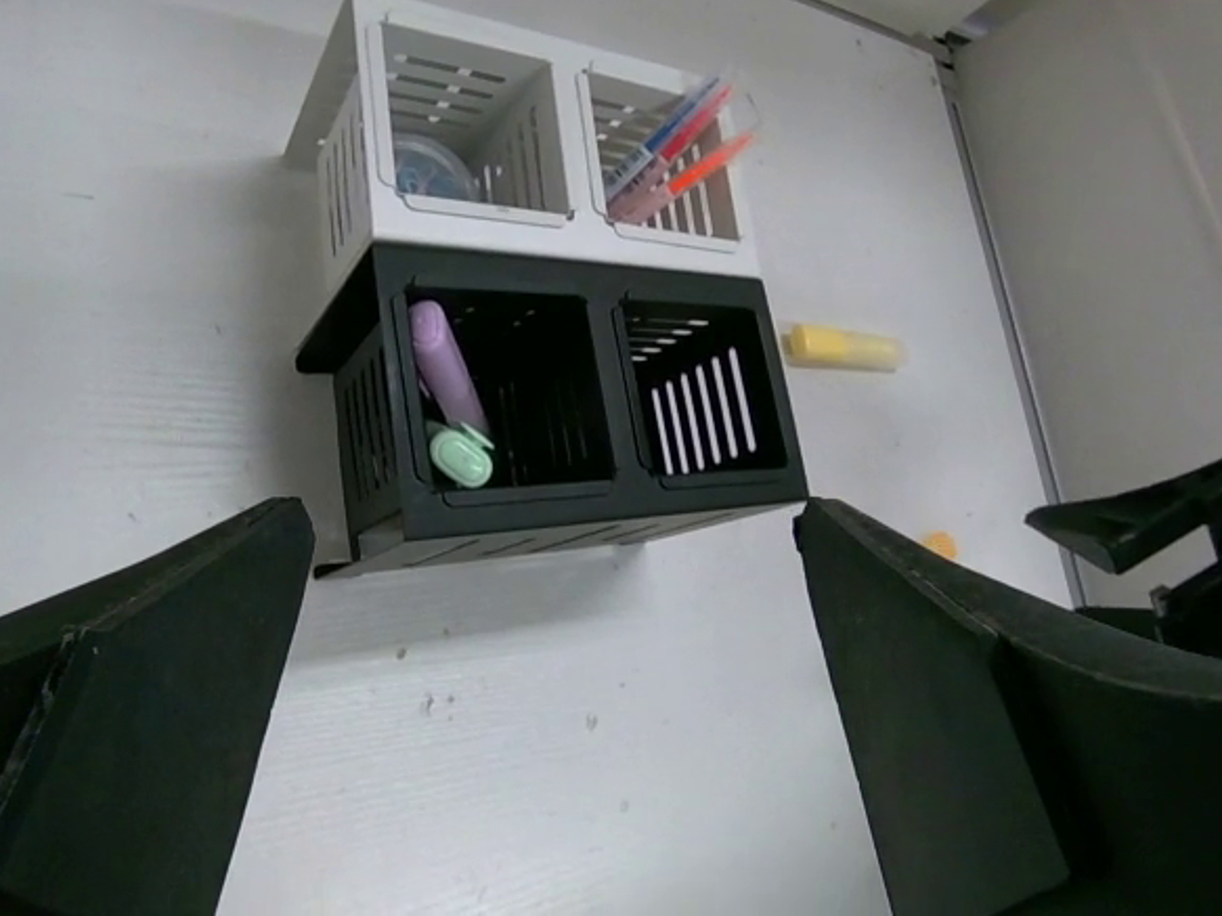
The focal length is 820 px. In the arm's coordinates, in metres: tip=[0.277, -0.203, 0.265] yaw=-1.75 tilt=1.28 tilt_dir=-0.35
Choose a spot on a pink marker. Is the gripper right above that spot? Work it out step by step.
Pink marker: pixel (443, 369)
Going straight down, the gripper lands at: (280, 632)
Offset right in the image ≈ 0.027 m
Offset up in the image ≈ 0.087 m
Image right, in the arm's axes = (cos(yaw), sin(yaw)) = (cos(-1.75), sin(-1.75)) = (-0.178, -0.984)
Image up, in the arm's axes = (-sin(yaw), cos(yaw)) = (0.984, -0.178)
Move = offset right × image right + offset up × image up = 0.027 × (-0.178, -0.984) + 0.087 × (0.984, -0.178) = (0.081, -0.042) m
Goal = tip + move = (0.277, -0.203) + (0.081, -0.042) = (0.358, -0.245) m
Length of the move = √(0.081² + (-0.042)²) = 0.091 m
Lined up (within 0.02 m)? 0.091 ≥ 0.02, so no
